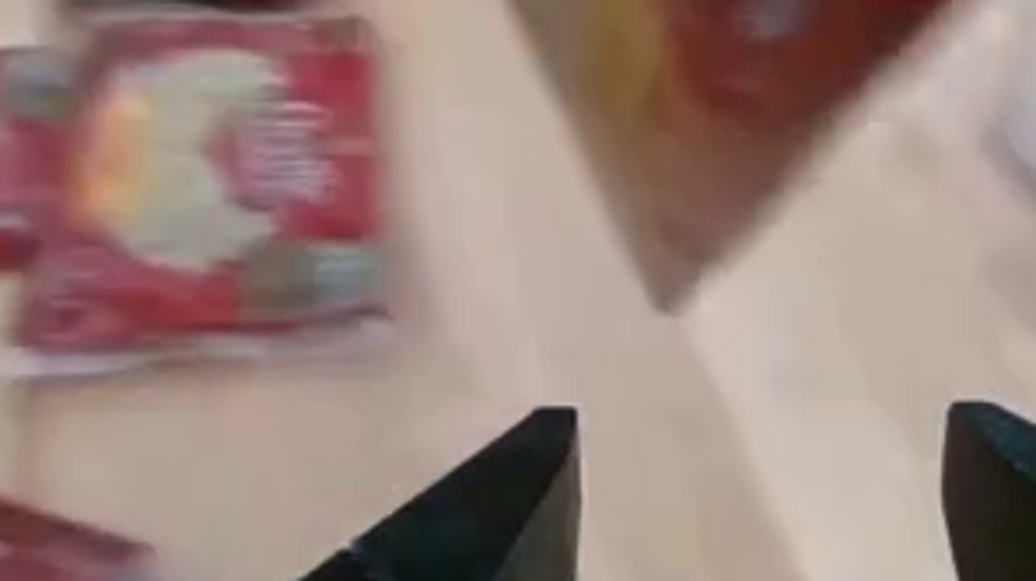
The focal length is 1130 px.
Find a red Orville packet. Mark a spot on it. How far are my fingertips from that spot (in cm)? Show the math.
Where the fingertips would meet: pixel (758, 448), depth ≈ 10.9 cm
Red Orville packet: pixel (211, 229), depth ≈ 34.7 cm
Ahead = object depth − fingertip depth = 34.7 − 10.9 = 23.8 cm
Right of the fingertips ≈ -14.5 cm
Down from the fingertips ≈ -2.7 cm
Straight-line distance = √(ahead² + right² + down²) = √(23.8² + (-14.5)² + (-2.7)²) = 28.0 cm
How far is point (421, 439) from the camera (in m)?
0.32
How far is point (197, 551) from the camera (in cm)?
28.4
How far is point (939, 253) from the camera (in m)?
0.39
